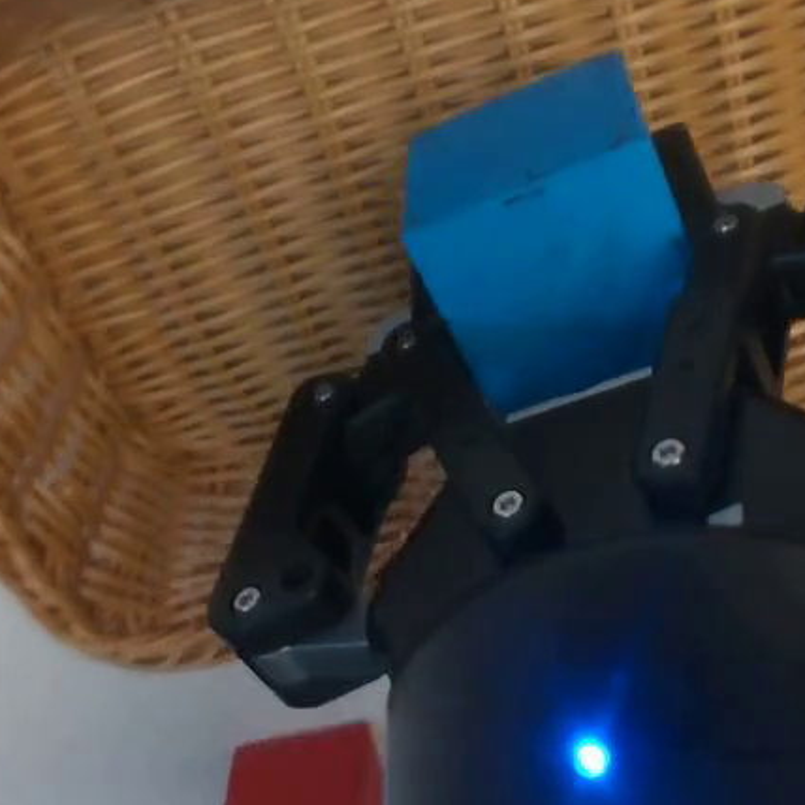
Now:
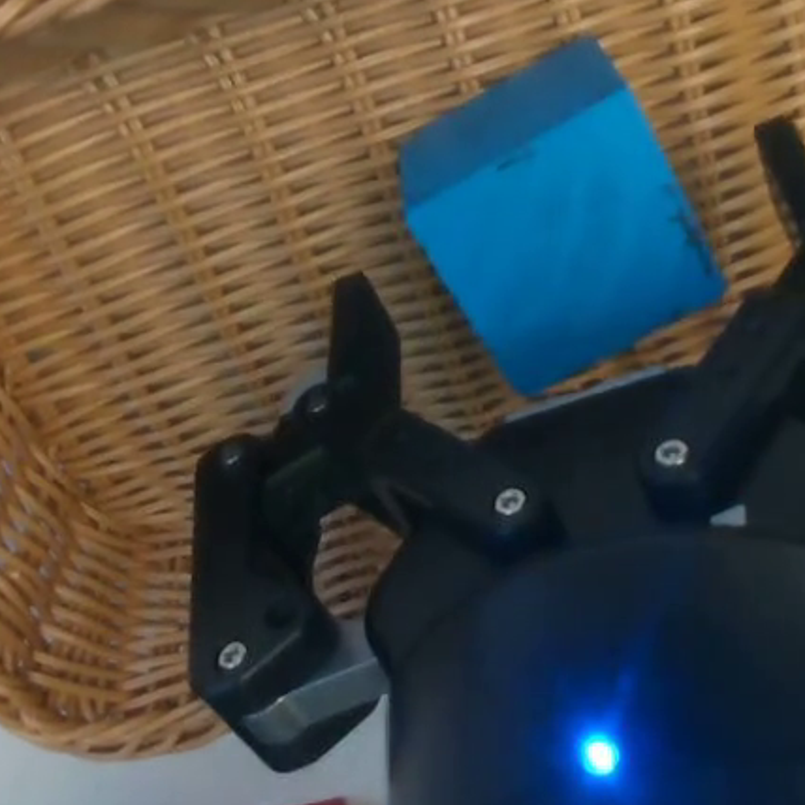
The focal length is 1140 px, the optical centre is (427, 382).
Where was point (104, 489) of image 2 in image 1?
[151, 414]
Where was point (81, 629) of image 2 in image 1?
[127, 546]
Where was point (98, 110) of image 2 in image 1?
[160, 44]
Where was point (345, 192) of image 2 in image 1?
[388, 130]
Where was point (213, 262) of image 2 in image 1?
[262, 195]
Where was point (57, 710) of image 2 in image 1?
[103, 622]
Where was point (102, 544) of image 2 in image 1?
[147, 467]
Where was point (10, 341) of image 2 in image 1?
[68, 267]
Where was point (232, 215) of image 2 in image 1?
[282, 150]
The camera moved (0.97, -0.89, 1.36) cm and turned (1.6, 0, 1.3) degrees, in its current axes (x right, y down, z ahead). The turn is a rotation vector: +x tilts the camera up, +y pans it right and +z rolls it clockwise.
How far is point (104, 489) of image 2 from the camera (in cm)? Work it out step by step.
In image 1: (151, 414)
Lens distortion: small
Corrected for the turn = (151, 414) rotated by (-1.6, 0, -1.3) degrees = (152, 452)
Parallax in x = 152 - 104 = 48 px
Pixels from centre = 152 - 427 = -275 px
Depth = (focal length * move right - pixels from centre * move ahead) / parallax = (1140 * 0.97 - (-275) * 1.36) / 48 = (1105.8 - (-374)) / 48 = 1479.8 / 48 = 30.8 cm
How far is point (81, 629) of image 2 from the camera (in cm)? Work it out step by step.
In image 1: (127, 546)
Lens distortion: small
Corrected for the turn = (127, 546) rotated by (-1.6, 0, -1.3) degrees = (130, 585)
Parallax in x = 130 - 81 = 49 px
Pixels from centre = 130 - 427 = -297 px
Depth = (focal length * move right - pixels from centre * move ahead) / parallax = (1140 * 0.97 - (-297) * 1.36) / 49 = (1105.8 - (-403.92)) / 49 = 1509.72 / 49 = 30.8 cm
